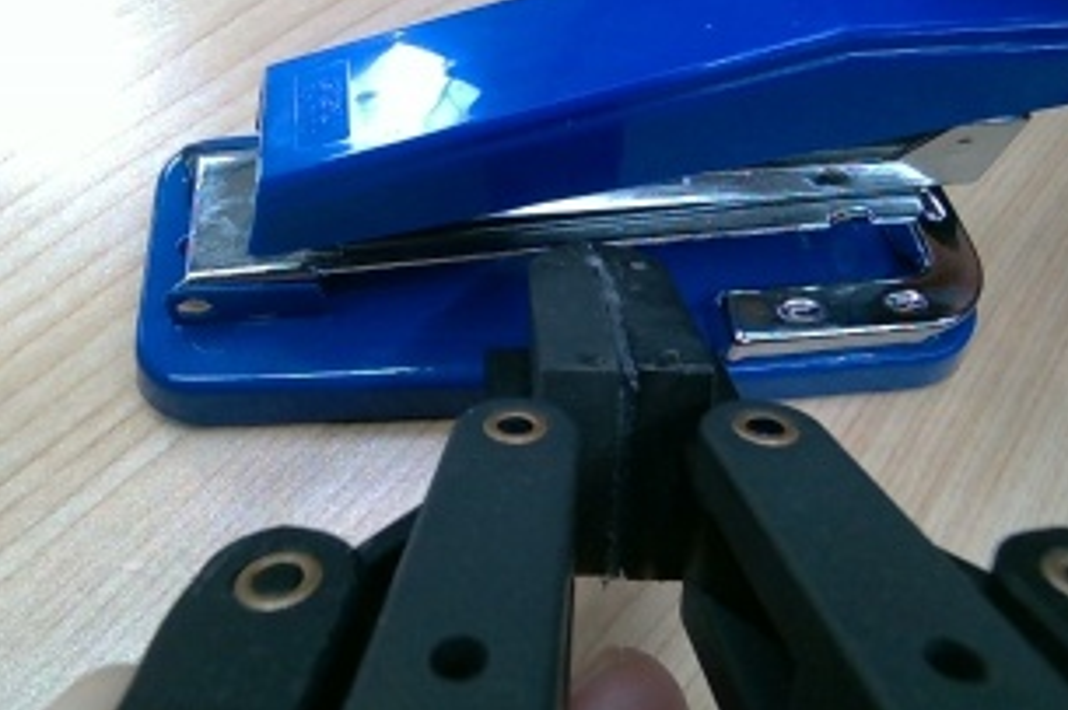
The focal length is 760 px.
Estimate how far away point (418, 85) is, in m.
0.095
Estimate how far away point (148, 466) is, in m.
0.107
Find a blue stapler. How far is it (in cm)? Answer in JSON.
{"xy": [723, 106], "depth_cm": 8.8}
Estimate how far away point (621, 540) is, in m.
0.066
